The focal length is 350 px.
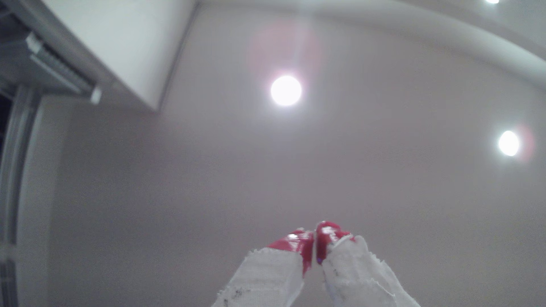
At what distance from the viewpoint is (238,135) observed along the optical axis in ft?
3.85

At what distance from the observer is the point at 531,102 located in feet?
4.03

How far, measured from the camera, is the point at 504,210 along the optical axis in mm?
1162

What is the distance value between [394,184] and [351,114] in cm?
28.5

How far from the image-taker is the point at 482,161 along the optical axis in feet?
3.89

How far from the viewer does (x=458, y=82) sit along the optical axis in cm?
122.6

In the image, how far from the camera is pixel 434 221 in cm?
114.8

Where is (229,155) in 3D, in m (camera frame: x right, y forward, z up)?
(-0.192, 1.164, 0.019)

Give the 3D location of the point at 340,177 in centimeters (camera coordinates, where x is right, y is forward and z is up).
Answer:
(17.9, 116.2, -5.6)

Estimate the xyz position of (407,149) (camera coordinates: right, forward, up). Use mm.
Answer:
(426, 1182, 39)

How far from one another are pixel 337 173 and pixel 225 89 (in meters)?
0.48

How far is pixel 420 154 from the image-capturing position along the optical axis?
1.18 meters

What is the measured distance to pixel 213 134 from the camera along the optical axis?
117.2 cm

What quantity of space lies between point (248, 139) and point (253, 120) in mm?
65

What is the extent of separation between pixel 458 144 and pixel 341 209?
52.6cm

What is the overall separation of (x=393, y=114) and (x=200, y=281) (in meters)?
0.89

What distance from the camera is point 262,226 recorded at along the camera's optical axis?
1135 millimetres

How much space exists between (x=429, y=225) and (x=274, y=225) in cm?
54.8
